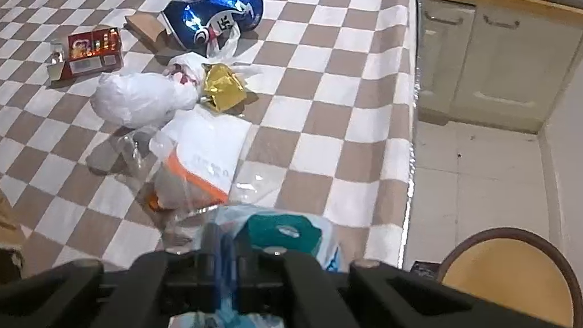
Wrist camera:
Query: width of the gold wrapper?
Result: 3.8 cm
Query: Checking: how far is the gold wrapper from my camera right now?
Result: 38.7 cm
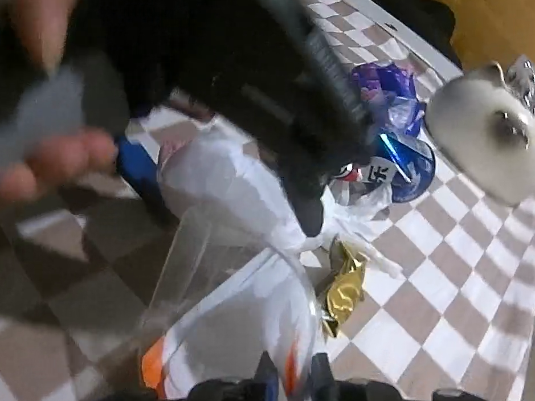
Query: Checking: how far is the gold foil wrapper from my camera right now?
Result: 24.6 cm
